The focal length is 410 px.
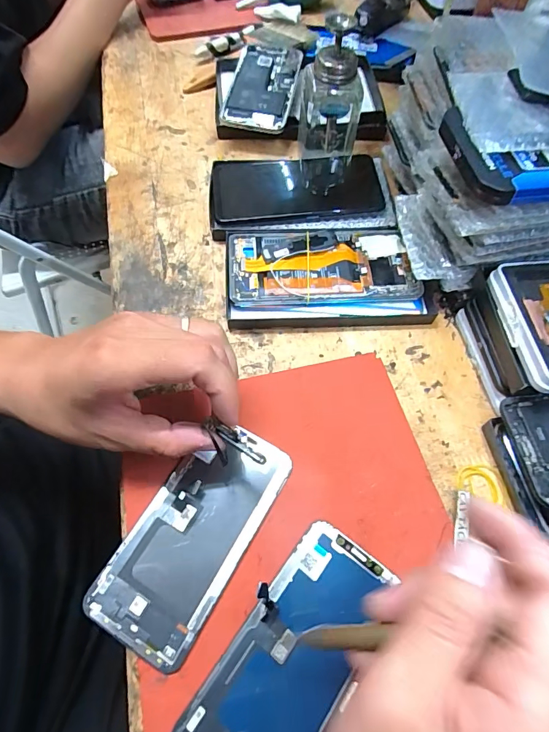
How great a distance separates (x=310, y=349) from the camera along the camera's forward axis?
1.091ft

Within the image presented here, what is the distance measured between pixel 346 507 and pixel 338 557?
1.24 inches

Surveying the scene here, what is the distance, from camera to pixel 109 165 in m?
0.422

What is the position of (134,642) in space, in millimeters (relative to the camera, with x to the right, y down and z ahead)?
(-79, 155, 228)

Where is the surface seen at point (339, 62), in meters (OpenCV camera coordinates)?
(0.056, -0.259, 0.349)

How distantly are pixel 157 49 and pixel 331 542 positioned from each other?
0.619 m

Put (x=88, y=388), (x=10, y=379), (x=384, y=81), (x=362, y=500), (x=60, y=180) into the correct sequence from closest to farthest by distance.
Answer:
(x=88, y=388) → (x=10, y=379) → (x=362, y=500) → (x=384, y=81) → (x=60, y=180)

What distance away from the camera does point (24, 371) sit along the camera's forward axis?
0.754 ft

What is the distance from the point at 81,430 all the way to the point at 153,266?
188 millimetres

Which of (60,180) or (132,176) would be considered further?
(60,180)

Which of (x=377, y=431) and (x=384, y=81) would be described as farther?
(x=384, y=81)

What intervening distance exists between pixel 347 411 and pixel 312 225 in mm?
183

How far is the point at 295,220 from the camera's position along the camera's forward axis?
380 mm

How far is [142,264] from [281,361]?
15.8cm

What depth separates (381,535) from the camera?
0.262 m

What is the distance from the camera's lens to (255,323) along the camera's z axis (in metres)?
0.333

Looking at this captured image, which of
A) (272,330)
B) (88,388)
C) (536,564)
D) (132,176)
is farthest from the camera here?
(132,176)

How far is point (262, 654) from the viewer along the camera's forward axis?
229 millimetres

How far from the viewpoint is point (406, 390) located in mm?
318

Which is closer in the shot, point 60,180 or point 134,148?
point 134,148

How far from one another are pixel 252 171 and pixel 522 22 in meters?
0.230

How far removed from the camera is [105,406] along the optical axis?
0.716ft

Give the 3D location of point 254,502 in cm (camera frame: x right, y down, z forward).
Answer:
(-1.3, 9.0, 27.0)
